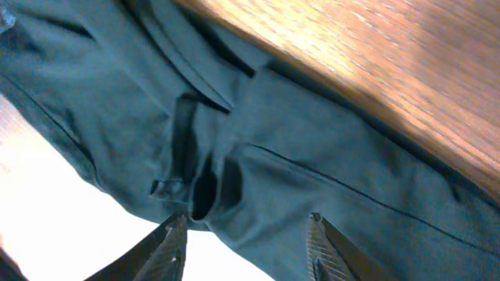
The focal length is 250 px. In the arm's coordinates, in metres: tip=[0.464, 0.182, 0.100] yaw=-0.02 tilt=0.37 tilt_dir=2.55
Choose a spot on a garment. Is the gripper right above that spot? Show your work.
Garment: pixel (181, 120)
Where the gripper would land: (287, 161)
Gap right in the picture ≈ -0.086 m
Gap up in the picture ≈ 0.024 m
Picture right, in the arm's axes = (cos(yaw), sin(yaw)) = (cos(-0.02), sin(-0.02)) = (1.000, -0.020)
Picture up, in the arm's axes = (-sin(yaw), cos(yaw)) = (0.020, 1.000)
Move = gap right · picture right + gap up · picture up = -0.086 · (1.000, -0.020) + 0.024 · (0.020, 1.000) = (-0.086, 0.026) m
Goal = tip + move = (0.464, 0.182) + (-0.086, 0.026) = (0.378, 0.208) m
Length of the move = √((-0.086)² + 0.026²) = 0.090 m
Lined up (within 0.02 m)? 0.090 ≥ 0.02, so no
